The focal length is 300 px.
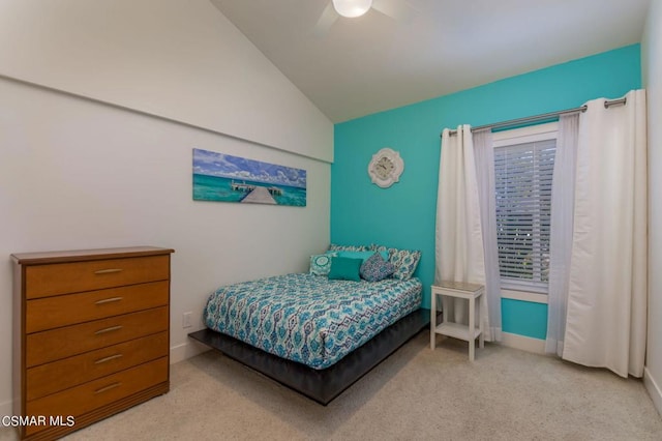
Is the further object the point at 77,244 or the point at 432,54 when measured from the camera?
the point at 432,54

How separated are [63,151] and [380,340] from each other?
8.85ft

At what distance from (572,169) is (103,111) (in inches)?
149

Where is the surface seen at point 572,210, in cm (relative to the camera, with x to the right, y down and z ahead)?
(206, -8, 253)

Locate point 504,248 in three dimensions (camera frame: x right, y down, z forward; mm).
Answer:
(1741, 286, 2977)

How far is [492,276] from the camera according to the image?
115 inches

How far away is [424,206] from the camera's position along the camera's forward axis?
3.44 metres

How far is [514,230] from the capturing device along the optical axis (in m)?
2.92

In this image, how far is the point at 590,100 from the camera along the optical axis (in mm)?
2416

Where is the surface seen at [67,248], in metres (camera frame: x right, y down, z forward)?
(-1.82, 0.20, 2.05)

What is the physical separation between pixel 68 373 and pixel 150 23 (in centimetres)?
255

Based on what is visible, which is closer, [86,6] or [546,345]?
[86,6]

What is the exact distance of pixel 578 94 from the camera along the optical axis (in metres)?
2.57

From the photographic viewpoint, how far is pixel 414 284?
10.5 feet

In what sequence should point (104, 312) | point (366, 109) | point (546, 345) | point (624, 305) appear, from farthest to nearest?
1. point (366, 109)
2. point (546, 345)
3. point (624, 305)
4. point (104, 312)

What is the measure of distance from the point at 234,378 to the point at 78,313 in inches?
46.1

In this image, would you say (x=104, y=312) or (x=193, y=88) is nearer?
(x=104, y=312)

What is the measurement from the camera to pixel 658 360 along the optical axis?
1926 millimetres

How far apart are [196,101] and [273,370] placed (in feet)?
7.70

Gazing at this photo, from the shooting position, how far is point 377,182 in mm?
3812

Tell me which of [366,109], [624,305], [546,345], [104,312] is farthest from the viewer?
[366,109]

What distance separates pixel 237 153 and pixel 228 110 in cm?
43

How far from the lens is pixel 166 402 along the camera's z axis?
202 cm
